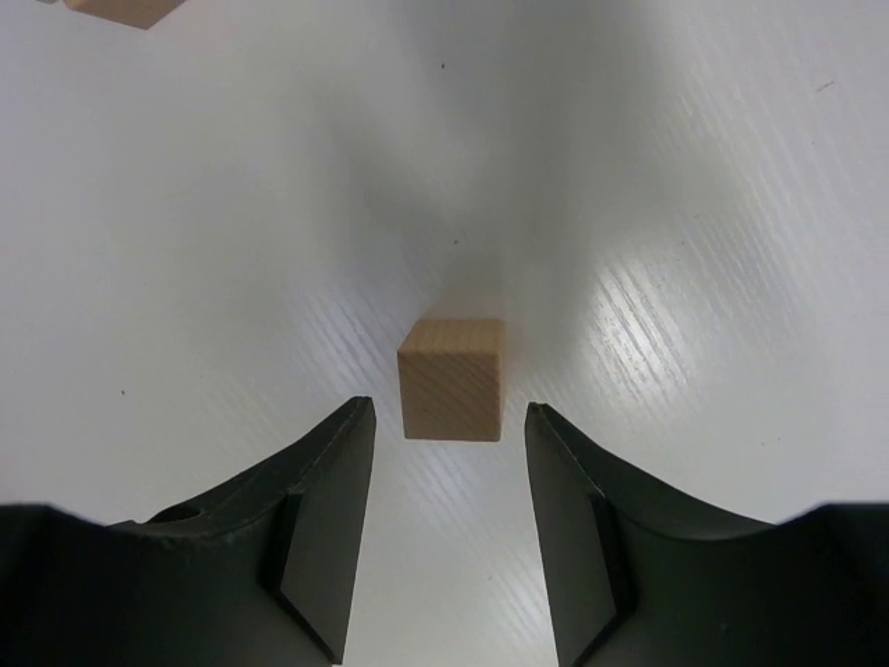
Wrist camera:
- i need the depth for the wood block at (449, 357)
I need it in mm. Reply in plain English.
- The z-distance from the camera to the wood block at (449, 357) is 149 millimetres.
- How about the wood block at (449, 357), does it exceed 43 millimetres across? Write 1 for yes and 0 for no.
- 0
